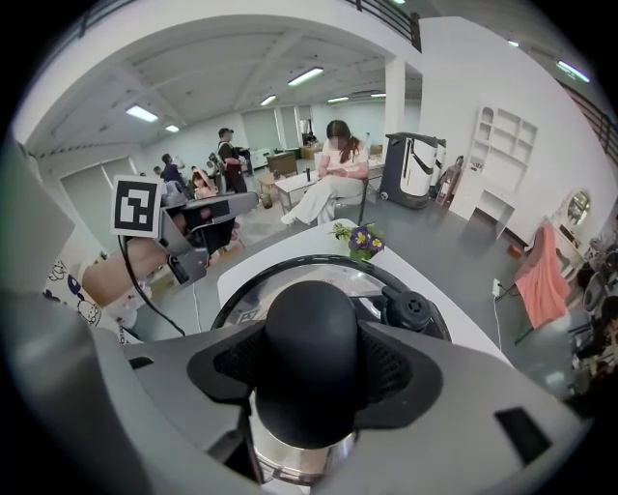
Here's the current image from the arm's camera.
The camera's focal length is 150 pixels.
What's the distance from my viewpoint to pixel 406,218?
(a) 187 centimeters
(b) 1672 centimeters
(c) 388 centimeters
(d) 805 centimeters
a
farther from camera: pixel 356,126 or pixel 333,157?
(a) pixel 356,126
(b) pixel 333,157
a
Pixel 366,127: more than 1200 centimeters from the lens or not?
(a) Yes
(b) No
b
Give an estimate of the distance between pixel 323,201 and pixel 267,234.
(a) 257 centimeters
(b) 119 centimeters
b
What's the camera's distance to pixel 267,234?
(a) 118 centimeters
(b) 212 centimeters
b
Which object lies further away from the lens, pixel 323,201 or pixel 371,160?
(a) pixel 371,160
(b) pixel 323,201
a
